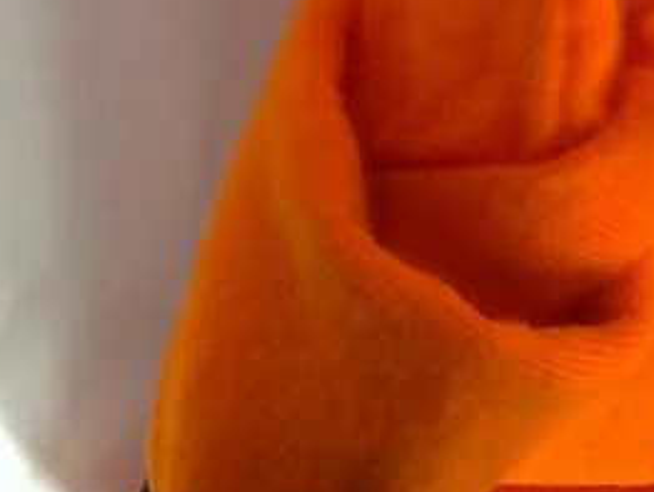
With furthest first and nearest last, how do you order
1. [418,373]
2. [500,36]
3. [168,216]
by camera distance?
[168,216] > [500,36] > [418,373]

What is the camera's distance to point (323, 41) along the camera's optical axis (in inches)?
4.47

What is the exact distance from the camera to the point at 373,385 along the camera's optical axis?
0.279 ft

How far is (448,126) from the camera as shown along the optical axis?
117 mm

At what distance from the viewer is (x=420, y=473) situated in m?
0.087

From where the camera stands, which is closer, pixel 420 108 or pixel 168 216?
pixel 420 108

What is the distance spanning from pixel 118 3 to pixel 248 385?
0.197 ft

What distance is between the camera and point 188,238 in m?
0.150

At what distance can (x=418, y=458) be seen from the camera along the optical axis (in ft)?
0.284

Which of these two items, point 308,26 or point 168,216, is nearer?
point 308,26

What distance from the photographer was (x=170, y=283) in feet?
0.505

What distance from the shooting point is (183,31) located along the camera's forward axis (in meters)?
0.131

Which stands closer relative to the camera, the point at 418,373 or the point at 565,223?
the point at 418,373

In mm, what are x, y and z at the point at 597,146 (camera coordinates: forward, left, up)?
(118, -31, 11)

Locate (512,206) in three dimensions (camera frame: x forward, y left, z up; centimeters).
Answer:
(11.4, -2.1, 0.4)

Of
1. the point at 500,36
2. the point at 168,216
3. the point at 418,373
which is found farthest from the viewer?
the point at 168,216

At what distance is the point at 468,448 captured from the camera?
89 mm

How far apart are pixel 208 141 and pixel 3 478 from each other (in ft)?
0.240

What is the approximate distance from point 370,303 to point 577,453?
0.252 feet

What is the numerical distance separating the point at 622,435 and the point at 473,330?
78 millimetres

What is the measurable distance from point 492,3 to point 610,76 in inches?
0.73

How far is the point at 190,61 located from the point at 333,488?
6.9 cm

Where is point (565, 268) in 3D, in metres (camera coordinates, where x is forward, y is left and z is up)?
(0.117, -0.027, -0.003)
